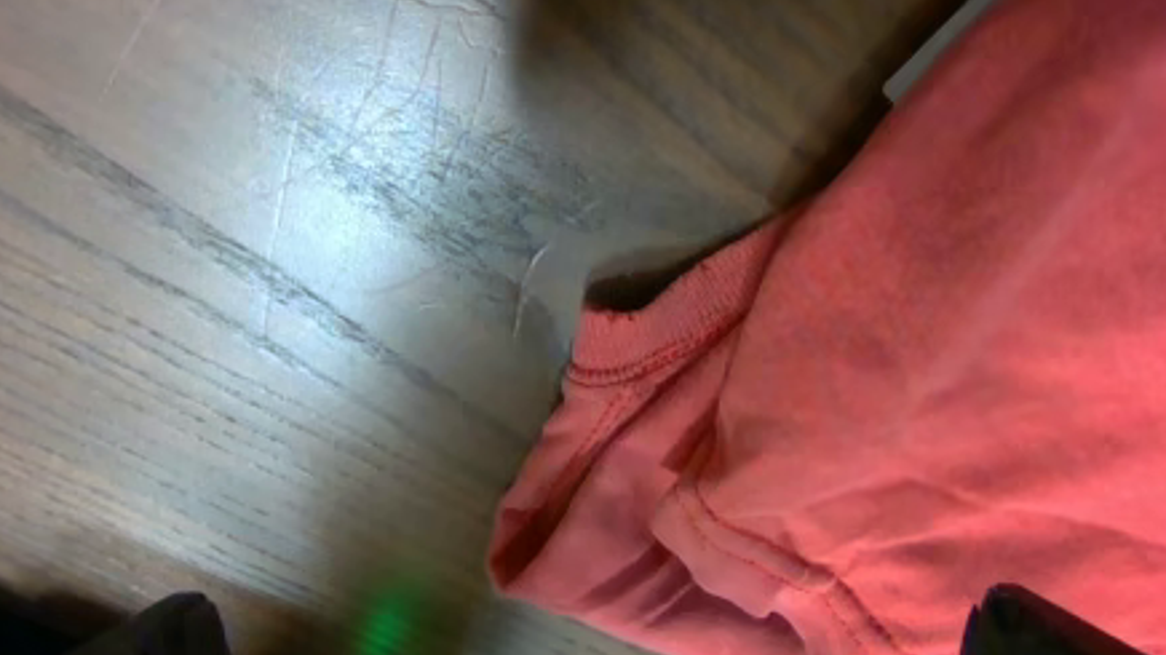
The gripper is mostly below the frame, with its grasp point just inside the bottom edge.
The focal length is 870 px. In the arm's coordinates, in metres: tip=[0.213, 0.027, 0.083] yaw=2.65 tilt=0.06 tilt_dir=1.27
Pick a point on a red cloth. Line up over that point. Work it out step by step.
Red cloth: pixel (1057, 370)
Where the gripper would land: (588, 259)
Offset right in the image ≈ 0.090 m
Offset up in the image ≈ -0.012 m
Image right, in the arm's axes = (cos(yaw), sin(yaw)) = (cos(2.65), sin(2.65)) = (-0.882, 0.472)
Image up, in the arm's axes = (-sin(yaw), cos(yaw)) = (-0.472, -0.882)
Move = offset right × image right + offset up × image up = 0.090 × (-0.882, 0.472) + (-0.012) × (-0.472, -0.882) = (-0.074, 0.053) m
New position = tip + move = (0.213, 0.027) + (-0.074, 0.053) = (0.139, 0.080) m
Distance to move = √((-0.074)² + 0.053²) = 0.091 m
Lined up to begin with (within 0.02 m)? 0.091 ≥ 0.02, so no
